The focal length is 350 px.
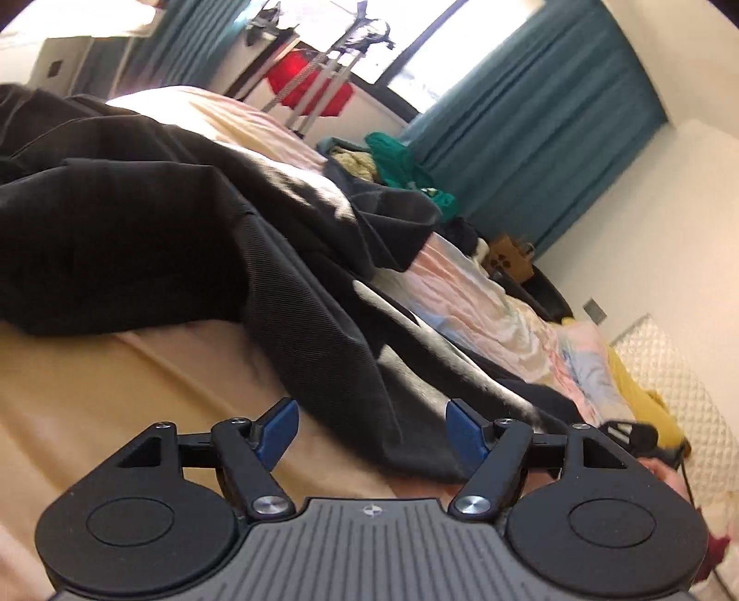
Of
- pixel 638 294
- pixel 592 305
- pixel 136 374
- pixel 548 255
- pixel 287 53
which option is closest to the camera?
pixel 136 374

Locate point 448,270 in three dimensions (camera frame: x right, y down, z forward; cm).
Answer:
(17.8, -12.2, 79.6)

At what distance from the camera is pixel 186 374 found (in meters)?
0.191

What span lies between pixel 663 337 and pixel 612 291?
505 mm

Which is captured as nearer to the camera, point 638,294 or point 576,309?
point 638,294

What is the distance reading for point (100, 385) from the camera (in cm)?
14.8

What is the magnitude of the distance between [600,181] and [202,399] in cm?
254.5

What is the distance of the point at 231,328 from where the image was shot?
0.774 feet

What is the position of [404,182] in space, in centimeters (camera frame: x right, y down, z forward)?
(15.3, -68.1, 157.7)

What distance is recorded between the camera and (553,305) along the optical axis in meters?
1.849

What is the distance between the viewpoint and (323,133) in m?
1.636

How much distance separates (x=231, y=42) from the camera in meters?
1.167

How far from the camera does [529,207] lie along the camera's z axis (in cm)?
196.6

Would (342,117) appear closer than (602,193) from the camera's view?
Yes

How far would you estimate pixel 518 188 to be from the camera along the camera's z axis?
1.874 m

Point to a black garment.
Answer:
[194, 241]

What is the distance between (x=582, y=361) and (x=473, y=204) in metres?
1.146

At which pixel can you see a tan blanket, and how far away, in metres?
(115, 393), 0.153 metres

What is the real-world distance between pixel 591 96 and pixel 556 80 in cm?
29.4
